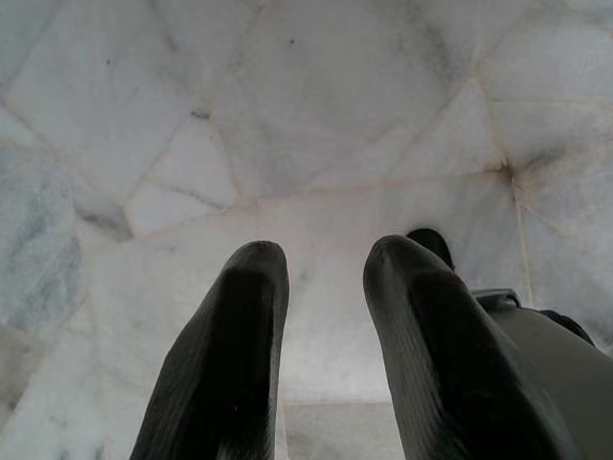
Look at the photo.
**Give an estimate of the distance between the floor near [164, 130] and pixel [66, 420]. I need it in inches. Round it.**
The floor near [164, 130] and pixel [66, 420] sit about 22 inches from each other.

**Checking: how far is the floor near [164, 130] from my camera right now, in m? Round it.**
Looking through the camera, the floor near [164, 130] is about 0.72 meters away.

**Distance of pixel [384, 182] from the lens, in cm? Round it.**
From where the picture was taken, pixel [384, 182] is about 66 centimeters away.

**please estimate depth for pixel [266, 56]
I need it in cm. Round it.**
Pixel [266, 56] is at a depth of 69 centimeters.

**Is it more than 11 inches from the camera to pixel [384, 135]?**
yes

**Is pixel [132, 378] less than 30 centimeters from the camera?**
no

